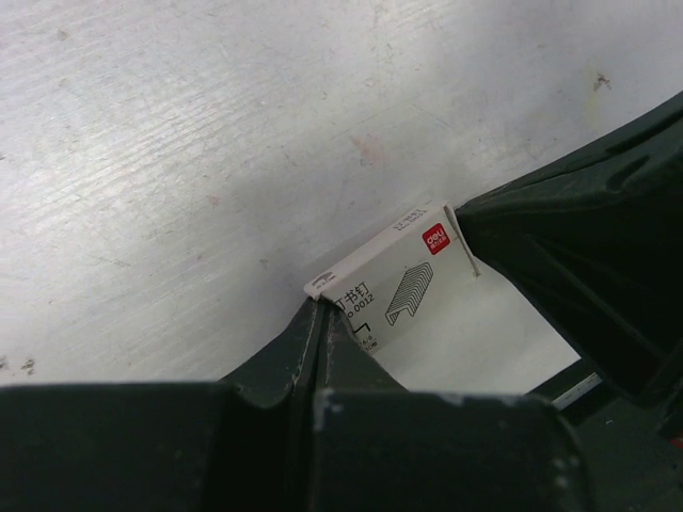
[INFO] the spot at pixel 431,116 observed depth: 15 cm.
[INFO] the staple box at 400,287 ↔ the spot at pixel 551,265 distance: 5 cm.
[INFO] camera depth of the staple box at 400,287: 14 cm.
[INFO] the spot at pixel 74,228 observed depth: 13 cm.
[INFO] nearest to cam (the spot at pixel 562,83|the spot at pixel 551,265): The spot at pixel 551,265.
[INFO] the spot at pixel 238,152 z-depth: 14 cm.
